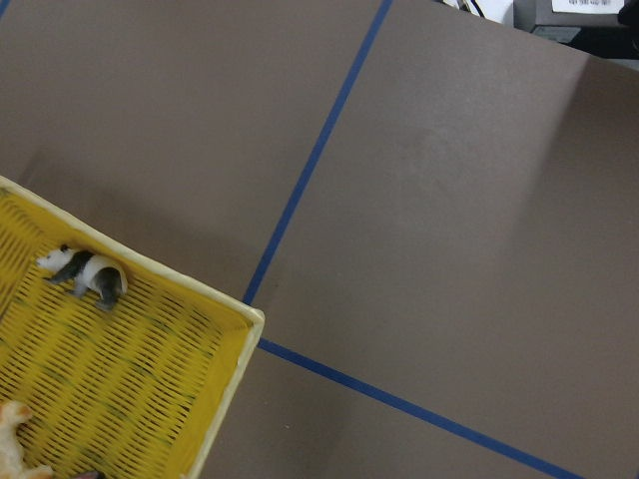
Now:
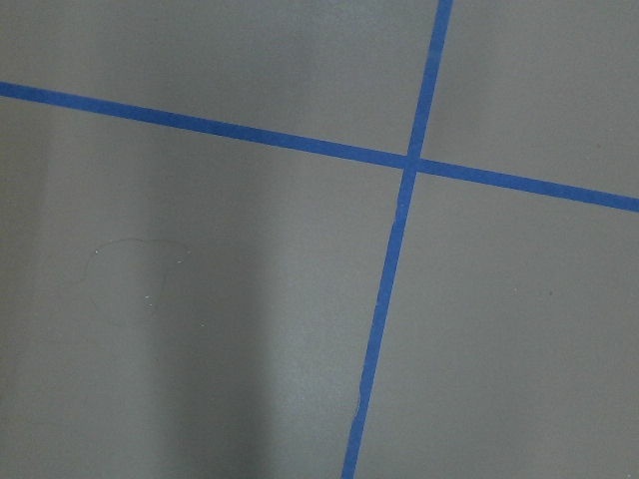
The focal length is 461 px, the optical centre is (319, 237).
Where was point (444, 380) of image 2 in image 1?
out of view
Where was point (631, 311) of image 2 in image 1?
out of view
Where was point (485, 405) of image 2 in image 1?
out of view
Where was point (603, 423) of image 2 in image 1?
out of view
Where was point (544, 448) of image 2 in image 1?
out of view
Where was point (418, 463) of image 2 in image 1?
out of view
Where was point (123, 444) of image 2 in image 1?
out of view
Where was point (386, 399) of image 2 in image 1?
out of view
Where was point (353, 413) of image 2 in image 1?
out of view
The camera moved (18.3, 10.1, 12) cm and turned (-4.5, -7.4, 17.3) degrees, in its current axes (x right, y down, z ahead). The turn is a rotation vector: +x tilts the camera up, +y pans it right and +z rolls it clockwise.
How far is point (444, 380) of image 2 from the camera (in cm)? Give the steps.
Same point in image 1: out of view, so can't triangulate
Estimated depth: about 37.1 cm
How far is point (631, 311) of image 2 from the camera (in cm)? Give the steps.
Same point in image 1: out of view, so can't triangulate
Estimated depth: about 36.7 cm
